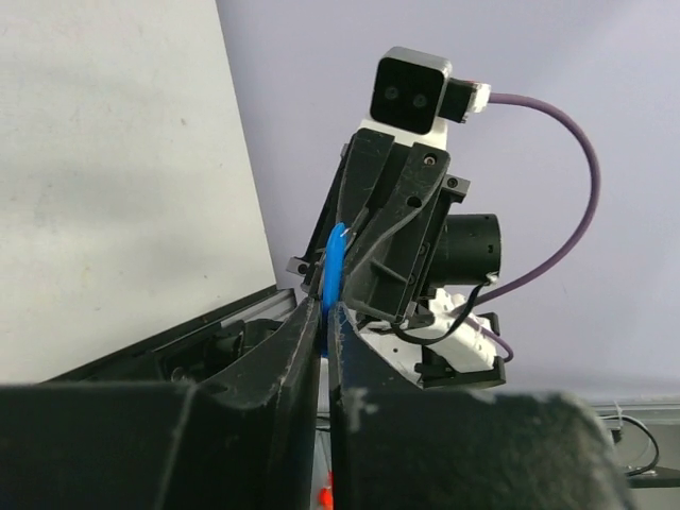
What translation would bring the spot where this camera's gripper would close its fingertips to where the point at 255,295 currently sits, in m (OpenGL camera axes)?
(-0.154, -0.053, -0.661)

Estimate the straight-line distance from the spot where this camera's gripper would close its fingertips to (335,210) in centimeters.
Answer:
9.8

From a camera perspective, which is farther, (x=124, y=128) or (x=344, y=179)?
(x=124, y=128)

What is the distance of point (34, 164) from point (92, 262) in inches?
4.90

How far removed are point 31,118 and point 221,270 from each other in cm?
34.6

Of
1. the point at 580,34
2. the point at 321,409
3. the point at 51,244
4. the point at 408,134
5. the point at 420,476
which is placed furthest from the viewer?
the point at 321,409

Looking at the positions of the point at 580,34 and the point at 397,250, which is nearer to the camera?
the point at 397,250

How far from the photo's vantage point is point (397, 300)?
232 mm

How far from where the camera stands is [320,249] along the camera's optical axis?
0.23 metres

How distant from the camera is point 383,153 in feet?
0.78

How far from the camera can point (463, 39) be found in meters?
0.74

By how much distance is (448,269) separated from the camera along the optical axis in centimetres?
31.6

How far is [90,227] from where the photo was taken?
505 millimetres

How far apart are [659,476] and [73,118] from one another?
906 mm

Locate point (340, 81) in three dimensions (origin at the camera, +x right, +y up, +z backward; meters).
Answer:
(0.005, 0.356, -0.829)

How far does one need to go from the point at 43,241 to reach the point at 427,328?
419 millimetres

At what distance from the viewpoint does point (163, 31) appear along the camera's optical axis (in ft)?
2.22

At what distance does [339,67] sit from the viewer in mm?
826

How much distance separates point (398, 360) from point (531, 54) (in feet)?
1.83

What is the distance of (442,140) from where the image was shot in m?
0.27

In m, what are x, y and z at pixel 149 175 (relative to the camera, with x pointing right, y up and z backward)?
(-0.274, 0.122, -0.603)

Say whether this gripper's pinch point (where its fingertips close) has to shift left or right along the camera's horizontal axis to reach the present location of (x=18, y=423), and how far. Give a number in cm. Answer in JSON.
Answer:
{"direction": "left", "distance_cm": 2.0}

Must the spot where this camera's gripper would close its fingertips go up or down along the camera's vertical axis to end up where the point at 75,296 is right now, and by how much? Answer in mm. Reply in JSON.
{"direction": "down", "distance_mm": 25}

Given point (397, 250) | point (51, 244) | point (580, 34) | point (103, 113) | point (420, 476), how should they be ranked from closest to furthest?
point (420, 476) < point (397, 250) < point (51, 244) < point (103, 113) < point (580, 34)

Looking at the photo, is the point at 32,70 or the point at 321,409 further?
the point at 321,409

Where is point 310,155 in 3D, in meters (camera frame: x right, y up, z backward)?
(-0.057, 0.219, -0.878)

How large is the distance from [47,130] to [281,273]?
0.55 metres
